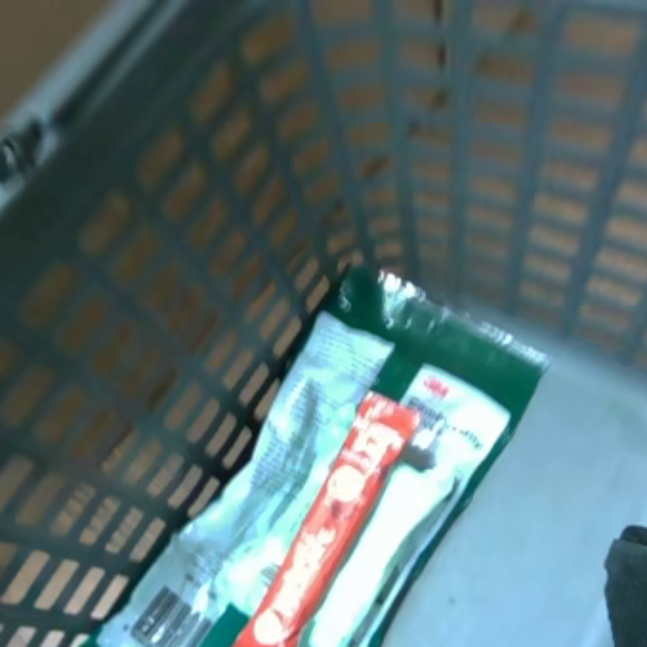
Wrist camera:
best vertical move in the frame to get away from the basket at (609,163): down
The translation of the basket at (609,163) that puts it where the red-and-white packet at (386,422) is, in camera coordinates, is 0.08 m to the left, 0.11 m down and 0.08 m forward.
